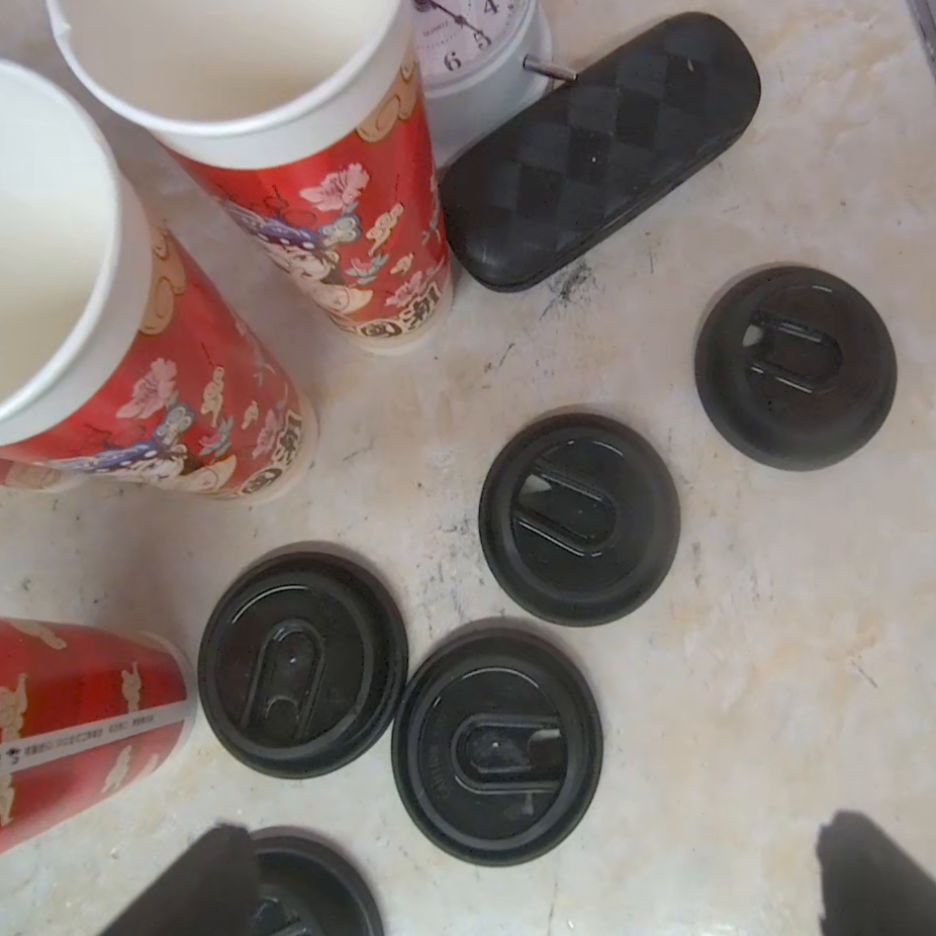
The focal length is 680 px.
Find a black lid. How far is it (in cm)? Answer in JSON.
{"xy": [796, 346], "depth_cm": 30.2}
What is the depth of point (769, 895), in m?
0.281
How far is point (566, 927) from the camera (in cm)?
28.1
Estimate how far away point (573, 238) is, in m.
0.307
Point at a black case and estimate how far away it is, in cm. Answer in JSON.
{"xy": [614, 139], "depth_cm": 30.2}
